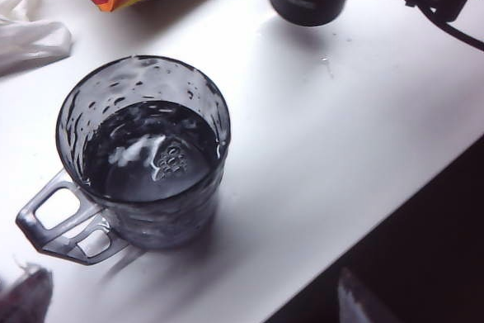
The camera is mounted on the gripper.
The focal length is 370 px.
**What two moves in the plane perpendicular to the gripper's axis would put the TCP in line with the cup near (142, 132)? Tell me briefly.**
Go 1.6 in to the left and 1.0 in down.

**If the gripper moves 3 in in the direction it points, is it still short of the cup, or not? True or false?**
true

